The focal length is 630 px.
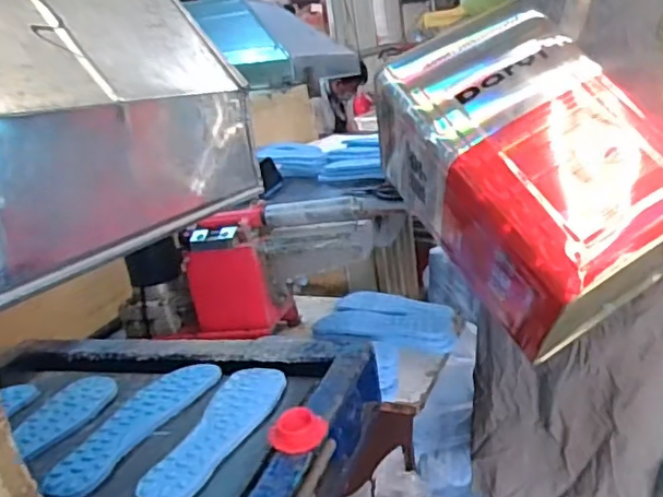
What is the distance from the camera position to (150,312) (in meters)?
1.147

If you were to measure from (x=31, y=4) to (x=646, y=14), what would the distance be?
69.5cm

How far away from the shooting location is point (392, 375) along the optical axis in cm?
96.6

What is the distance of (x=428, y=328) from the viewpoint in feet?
3.470

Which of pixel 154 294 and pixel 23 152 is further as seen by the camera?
pixel 154 294

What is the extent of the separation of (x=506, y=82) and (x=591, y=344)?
1.367 feet

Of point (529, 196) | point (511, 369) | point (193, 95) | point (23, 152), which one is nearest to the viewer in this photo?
point (23, 152)

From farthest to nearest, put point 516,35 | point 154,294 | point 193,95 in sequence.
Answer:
point 154,294, point 516,35, point 193,95

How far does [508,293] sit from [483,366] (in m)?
0.406

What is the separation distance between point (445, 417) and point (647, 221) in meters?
0.993

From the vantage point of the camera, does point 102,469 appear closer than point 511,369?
Yes

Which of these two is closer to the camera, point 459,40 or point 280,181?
point 459,40

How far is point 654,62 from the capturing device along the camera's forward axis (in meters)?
0.752

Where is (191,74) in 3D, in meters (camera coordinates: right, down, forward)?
(-0.111, -0.140, 0.519)

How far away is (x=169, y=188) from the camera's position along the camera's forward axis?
47.6cm

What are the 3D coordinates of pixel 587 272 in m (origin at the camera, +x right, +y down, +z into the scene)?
(0.252, 0.024, 0.601)

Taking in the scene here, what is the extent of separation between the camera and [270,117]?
6.281ft

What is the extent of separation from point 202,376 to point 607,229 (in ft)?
1.808

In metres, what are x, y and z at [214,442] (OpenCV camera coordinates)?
(-0.125, 0.212, 0.728)

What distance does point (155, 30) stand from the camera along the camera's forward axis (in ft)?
1.683

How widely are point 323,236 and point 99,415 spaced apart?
0.417 metres

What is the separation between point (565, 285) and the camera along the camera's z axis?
60.4 cm

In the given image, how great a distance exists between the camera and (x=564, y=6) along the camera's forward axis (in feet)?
2.667
